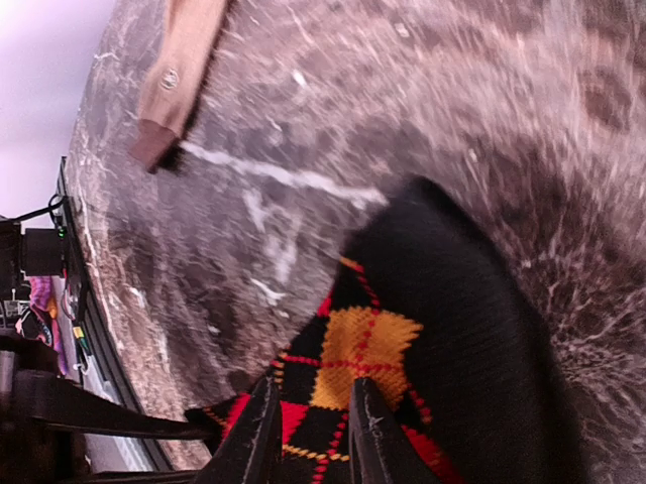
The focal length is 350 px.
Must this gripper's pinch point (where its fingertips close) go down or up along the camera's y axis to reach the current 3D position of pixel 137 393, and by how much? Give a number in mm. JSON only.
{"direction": "down", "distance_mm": 72}

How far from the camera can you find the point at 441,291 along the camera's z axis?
0.271ft

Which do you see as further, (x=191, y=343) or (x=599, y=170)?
(x=191, y=343)

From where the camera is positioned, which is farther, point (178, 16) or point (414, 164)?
point (178, 16)

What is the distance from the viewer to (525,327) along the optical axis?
0.238ft

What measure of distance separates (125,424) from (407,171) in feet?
0.45

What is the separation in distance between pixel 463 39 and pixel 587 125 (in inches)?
1.77

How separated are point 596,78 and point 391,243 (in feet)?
0.24

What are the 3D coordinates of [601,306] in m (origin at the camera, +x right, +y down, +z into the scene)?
(0.072, 0.016, 0.065)

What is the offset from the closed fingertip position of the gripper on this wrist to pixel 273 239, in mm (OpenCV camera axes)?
(-16, -53, 43)

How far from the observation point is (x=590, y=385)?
0.06 m

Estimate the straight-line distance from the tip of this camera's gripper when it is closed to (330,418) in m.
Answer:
0.01

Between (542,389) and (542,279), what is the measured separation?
0.03 metres

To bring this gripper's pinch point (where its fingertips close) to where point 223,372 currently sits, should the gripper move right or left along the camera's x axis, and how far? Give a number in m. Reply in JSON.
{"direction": "left", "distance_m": 0.045}

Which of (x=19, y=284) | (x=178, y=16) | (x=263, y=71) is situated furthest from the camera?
(x=19, y=284)

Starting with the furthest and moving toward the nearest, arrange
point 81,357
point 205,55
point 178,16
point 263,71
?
point 81,357 > point 178,16 > point 205,55 > point 263,71

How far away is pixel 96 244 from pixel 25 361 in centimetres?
20.9

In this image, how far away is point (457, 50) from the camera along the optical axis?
8.8 centimetres

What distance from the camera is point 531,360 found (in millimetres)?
69

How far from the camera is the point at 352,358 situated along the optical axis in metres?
0.10

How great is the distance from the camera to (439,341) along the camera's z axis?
0.08 m

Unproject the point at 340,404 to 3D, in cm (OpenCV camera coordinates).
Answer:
(0.9, 5.2, 10.2)

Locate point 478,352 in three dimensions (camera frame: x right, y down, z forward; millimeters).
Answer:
(40, 27, 75)

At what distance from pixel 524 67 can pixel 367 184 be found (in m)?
0.06

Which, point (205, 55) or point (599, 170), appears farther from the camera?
point (205, 55)

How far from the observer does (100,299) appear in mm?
295

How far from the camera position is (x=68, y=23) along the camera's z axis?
35.2 cm
